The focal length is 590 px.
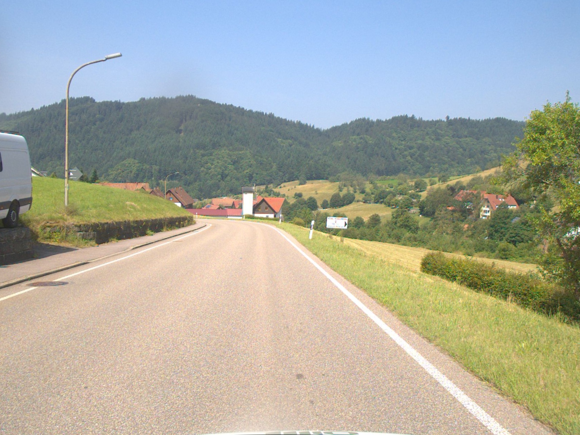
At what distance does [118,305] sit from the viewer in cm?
962

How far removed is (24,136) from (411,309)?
45.6 ft

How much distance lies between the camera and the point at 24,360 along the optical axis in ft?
19.7

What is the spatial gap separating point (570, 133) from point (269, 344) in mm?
16425

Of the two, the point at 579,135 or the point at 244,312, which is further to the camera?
the point at 579,135

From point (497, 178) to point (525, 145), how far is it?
1348 millimetres

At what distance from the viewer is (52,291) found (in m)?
11.1

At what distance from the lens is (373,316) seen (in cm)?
869

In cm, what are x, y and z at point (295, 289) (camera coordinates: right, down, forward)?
(12, 135, 1151)

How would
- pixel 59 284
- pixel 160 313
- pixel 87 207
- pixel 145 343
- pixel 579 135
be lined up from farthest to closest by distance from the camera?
pixel 87 207 > pixel 579 135 > pixel 59 284 > pixel 160 313 > pixel 145 343

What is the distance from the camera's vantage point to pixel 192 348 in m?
6.68

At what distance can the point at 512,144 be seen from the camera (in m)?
19.6

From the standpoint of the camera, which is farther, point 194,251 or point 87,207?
point 87,207

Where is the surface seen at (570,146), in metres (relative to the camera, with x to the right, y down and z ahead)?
(9.21, -2.22, 19.36)

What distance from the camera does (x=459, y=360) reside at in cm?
626

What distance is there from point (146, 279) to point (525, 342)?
8773 millimetres

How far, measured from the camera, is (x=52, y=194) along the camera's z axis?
30.9m

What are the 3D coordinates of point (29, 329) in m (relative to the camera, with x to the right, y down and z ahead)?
(-3.41, 1.39, 7.61)

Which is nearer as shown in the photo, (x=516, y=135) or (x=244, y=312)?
(x=244, y=312)

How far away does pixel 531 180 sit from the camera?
20627mm

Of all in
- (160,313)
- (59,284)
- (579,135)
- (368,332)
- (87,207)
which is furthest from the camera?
(87,207)

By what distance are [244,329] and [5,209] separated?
37.0 ft

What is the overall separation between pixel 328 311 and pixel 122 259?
444 inches
